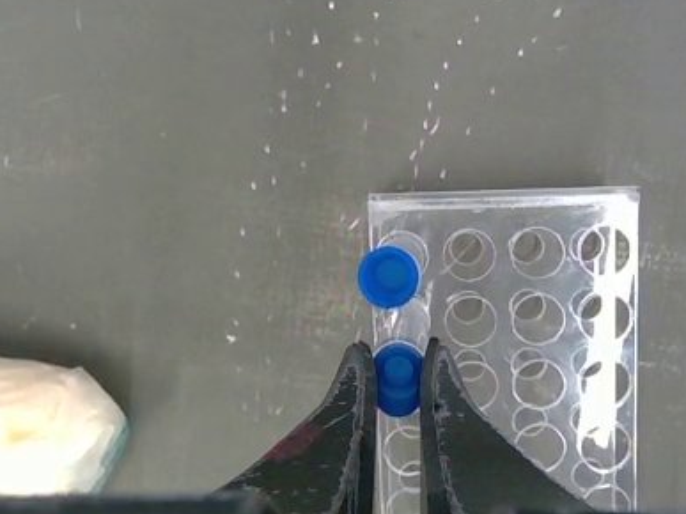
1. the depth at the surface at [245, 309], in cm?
That's 24 centimetres.
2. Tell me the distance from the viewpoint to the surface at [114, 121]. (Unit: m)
Roughly 0.24 metres.
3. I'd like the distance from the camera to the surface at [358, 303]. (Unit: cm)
I'd say 23 centimetres.
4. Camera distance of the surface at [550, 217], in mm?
It's roughly 220 millimetres from the lens.
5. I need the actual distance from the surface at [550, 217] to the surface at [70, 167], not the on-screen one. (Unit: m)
About 0.16 metres, straight-line.
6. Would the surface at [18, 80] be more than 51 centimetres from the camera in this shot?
no
